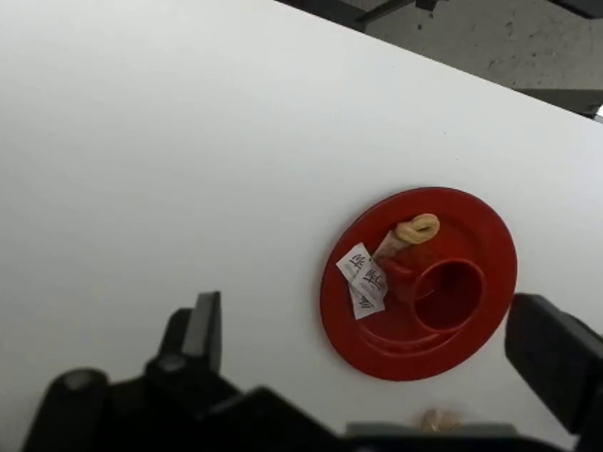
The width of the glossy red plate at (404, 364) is 0.260 m.
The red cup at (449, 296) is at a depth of 0.658 m.
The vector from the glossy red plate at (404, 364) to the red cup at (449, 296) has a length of 0.108 m.
